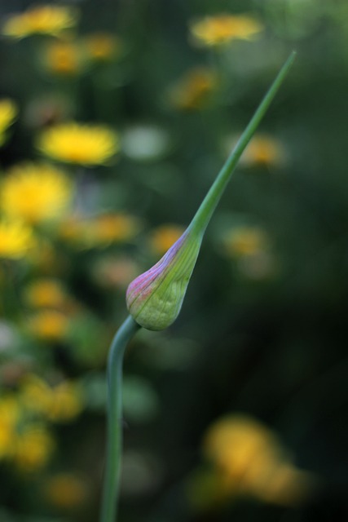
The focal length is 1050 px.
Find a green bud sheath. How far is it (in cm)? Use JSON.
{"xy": [182, 255], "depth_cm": 32.5}
